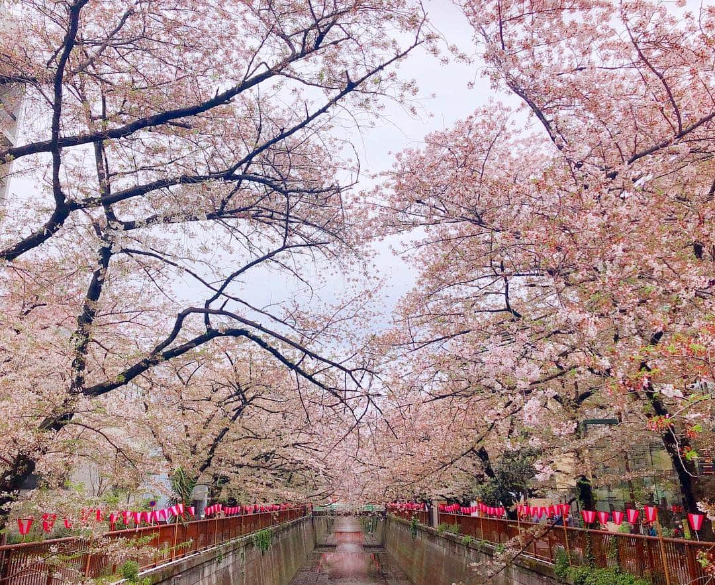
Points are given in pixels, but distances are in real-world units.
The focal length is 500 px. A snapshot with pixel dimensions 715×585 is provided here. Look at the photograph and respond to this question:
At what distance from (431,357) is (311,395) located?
10.2 feet

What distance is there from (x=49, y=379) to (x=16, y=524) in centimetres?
468

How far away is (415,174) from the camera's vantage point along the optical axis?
465 inches

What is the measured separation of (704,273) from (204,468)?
15.4m

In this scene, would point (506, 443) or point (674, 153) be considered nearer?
point (674, 153)

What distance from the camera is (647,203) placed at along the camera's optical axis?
7898mm

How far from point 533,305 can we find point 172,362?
8480 mm

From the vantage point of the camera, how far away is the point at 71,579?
7.61 m

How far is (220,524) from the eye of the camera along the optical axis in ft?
56.5

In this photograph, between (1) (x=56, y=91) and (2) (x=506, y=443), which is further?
(2) (x=506, y=443)

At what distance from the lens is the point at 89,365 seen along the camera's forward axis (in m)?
10.4

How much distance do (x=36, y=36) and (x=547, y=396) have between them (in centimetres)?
1055

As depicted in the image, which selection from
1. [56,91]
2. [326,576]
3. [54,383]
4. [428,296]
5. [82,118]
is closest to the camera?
[56,91]

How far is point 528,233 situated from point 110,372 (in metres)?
8.89

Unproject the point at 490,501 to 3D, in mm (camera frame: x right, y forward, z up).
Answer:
(5750, 21828, -9063)

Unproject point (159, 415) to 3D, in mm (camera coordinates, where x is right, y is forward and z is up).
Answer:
(-4786, 12203, -2982)

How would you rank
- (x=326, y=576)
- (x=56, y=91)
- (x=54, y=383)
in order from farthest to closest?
(x=326, y=576), (x=54, y=383), (x=56, y=91)

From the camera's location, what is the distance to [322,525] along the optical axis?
236ft

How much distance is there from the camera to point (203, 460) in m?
16.3

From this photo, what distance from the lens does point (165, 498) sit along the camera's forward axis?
2483cm

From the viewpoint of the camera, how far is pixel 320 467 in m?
28.3

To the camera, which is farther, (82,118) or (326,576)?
(326,576)

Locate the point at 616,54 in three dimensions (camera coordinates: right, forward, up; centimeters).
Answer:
(469, 911, 430)
